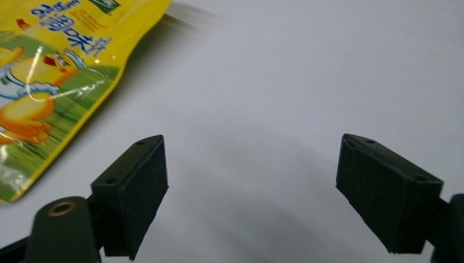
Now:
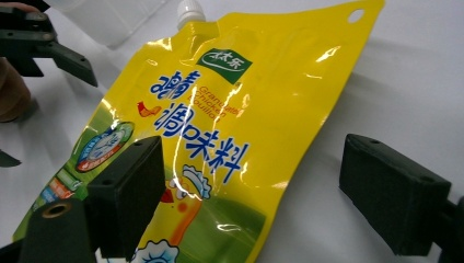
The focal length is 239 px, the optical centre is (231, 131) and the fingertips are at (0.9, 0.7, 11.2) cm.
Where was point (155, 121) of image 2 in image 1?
[40, 21]
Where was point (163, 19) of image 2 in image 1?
out of view
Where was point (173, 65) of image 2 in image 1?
out of view
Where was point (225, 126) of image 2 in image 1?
[98, 34]
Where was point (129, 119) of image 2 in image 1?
[8, 30]
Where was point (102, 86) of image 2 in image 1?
out of view
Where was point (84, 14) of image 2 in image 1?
out of view
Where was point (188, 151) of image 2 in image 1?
[69, 42]
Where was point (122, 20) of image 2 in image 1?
out of view
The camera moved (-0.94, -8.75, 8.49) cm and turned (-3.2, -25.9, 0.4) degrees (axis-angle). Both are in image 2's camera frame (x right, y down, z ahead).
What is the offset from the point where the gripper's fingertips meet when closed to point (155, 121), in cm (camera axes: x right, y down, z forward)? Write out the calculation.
Same point in image 1: (40, 21)
Lens distortion: small
Corrected for the turn = (40, 21) rotated by (3.2, 25.9, -0.4) degrees = (174, 29)
Parallax in y = 29 - 121 = -92 px
Pixels from centre = 29 - 131 = -102 px
Depth = (focal length · move down - pixels from centre · move ahead) / parallax = (239 · (-8.75) - (-102) · 8.49) / (-92) = (-2091.25 - (-865.98)) / (-92) = -1225.27 / (-92) = 13.3 cm
Right of the camera = (x - centre x) · depth / focal length = (155 - 231) · 13.3 / 239 = -4.2 cm
Down from the camera = (y - centre y) · depth / focal length = (121 - 131) · 13.3 / 239 = -0.6 cm
From the fingertips = (right, down, depth) - fingertips = (-4.2, -0.6, 13.3) - (0.9, 0.7, 11.2) = (-5.1, -1.3, 2.1) cm
Between the fingers? no
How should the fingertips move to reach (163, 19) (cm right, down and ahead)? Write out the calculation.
Same point in image 1: out of view, so can't triangulate
Estimated depth ≈ 24.4 cm
Right of the camera = (x - centre x) · depth / focal length = (163 - 231) · 24.4 / 239 = -6.9 cm
Down from the camera = (y - centre y) · depth / focal length = (19 - 131) · 24.4 / 239 = -11.4 cm
From the fingertips = (right, down, depth) - fingertips = (-6.9, -11.4, 24.4) - (0.9, 0.7, 11.2) = (-7.8, -12.1, 13.2) cm
Between the fingers? no
